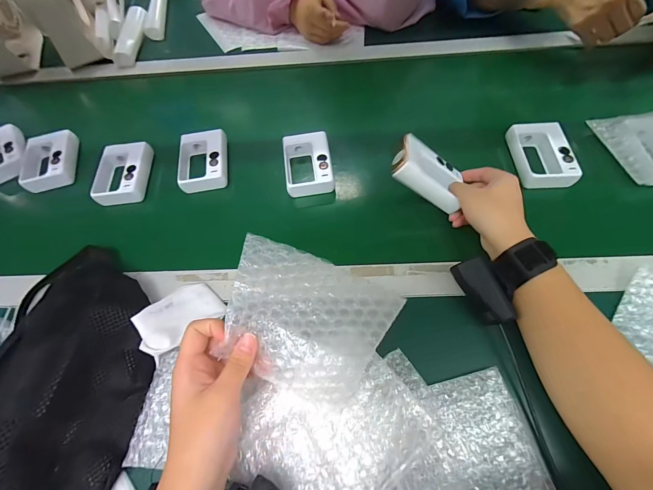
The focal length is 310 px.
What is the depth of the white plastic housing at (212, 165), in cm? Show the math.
Edges: (202, 131), (202, 192)
Actual size: about 9.0 cm
Size in pixels = 192 - 131 = 61 px
Depth = focal length * actual size / size in pixels = 310 * 9.0 / 61 = 45.7 cm
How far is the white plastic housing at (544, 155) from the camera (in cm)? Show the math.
Edges: (507, 130), (581, 177)
Actual size: about 12.0 cm
Size in pixels = sqrt((581 - 507)^2 + (177 - 130)^2) = 88 px
Depth = focal length * actual size / size in pixels = 310 * 12.0 / 88 = 42.3 cm
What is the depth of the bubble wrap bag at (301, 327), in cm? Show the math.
Edges: (243, 243), (399, 313)
Actual size: about 13.8 cm
Size in pixels = sqrt((399 - 243)^2 + (313 - 243)^2) = 171 px
Depth = focal length * actual size / size in pixels = 310 * 13.8 / 171 = 25.0 cm
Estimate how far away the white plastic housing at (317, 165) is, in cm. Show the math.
Edges: (302, 133), (311, 195)
Actual size: about 8.9 cm
Size in pixels = sqrt((311 - 302)^2 + (195 - 133)^2) = 63 px
Depth = focal length * actual size / size in pixels = 310 * 8.9 / 63 = 43.8 cm
